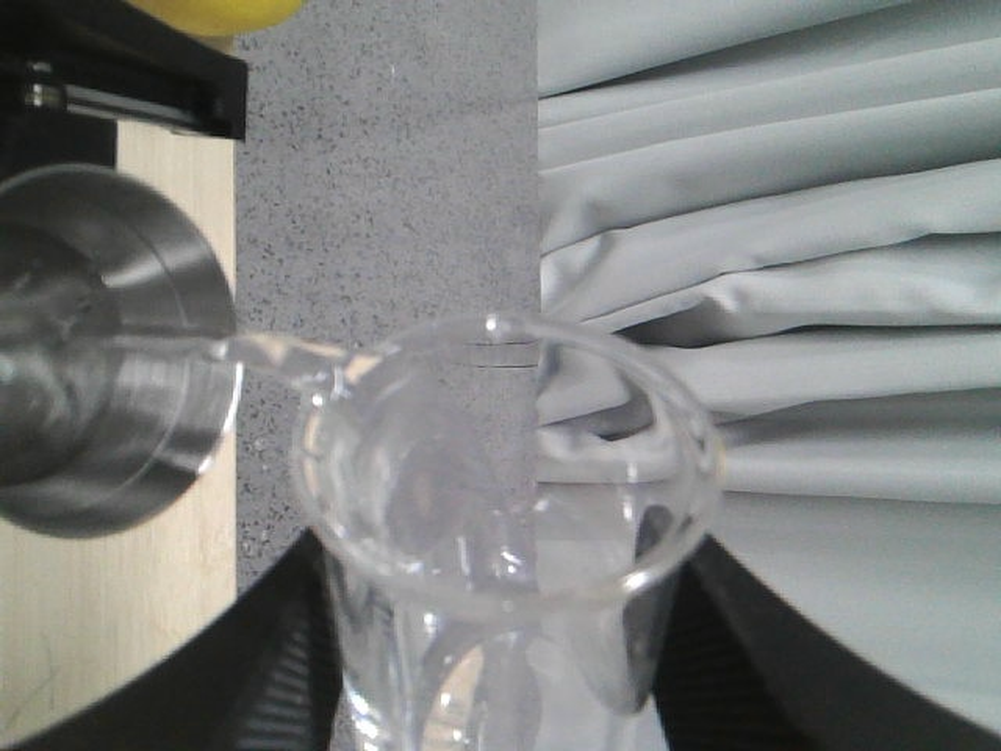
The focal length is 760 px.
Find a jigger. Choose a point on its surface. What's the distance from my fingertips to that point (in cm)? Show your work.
Where the fingertips would meet: pixel (510, 567), depth: about 11.7 cm
Jigger: pixel (110, 429), depth: about 11.2 cm
Ahead = object depth - fingertip depth = 11.2 - 11.7 = -0.5 cm
Right of the fingertips: about -5.8 cm
Down from the fingertips: about -2.2 cm
Distance = sqrt(ahead^2 + right^2 + down^2) = sqrt((-0.5)^2 + (-5.8)^2 + (-2.2)^2) = 6.2 cm
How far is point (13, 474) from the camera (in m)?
0.103
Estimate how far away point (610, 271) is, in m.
0.547
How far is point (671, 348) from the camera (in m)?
0.532
